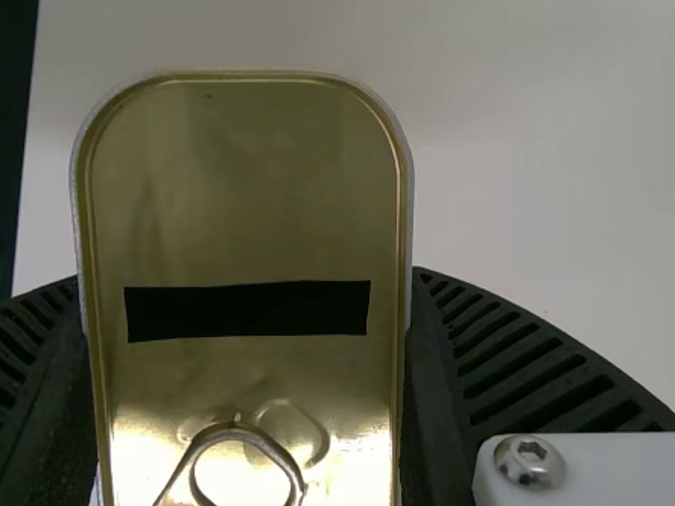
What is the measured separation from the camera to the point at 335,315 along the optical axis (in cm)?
10.1

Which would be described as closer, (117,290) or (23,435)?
(23,435)

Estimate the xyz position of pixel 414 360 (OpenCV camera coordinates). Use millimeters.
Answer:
(12, 16, 93)

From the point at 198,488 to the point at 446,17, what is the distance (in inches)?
6.80

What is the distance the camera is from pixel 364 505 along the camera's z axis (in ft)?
0.345

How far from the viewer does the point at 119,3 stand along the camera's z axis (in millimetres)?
191

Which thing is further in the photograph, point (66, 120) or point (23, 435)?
point (66, 120)

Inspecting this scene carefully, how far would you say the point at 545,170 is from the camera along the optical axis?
22.0 centimetres

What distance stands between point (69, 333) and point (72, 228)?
11.5 centimetres

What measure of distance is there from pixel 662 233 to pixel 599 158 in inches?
1.51

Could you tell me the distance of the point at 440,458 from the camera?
0.074m

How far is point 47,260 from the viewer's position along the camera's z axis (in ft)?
0.649

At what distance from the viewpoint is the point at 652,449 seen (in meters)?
0.067

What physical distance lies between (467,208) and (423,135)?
0.101 feet

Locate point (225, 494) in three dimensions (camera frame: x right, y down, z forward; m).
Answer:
(-0.019, 0.042, 0.102)

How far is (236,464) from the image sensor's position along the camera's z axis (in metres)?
0.101

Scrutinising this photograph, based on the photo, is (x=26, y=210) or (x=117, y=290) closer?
(x=117, y=290)

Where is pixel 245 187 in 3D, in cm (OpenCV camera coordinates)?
(-1.5, -1.1, 9.7)

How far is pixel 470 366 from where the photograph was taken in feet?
0.298

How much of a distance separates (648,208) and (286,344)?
18.1 cm

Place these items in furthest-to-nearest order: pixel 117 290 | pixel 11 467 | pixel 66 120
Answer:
pixel 66 120 > pixel 117 290 > pixel 11 467

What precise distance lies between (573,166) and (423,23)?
7.5 centimetres

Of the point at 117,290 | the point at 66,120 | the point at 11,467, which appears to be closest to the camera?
the point at 11,467
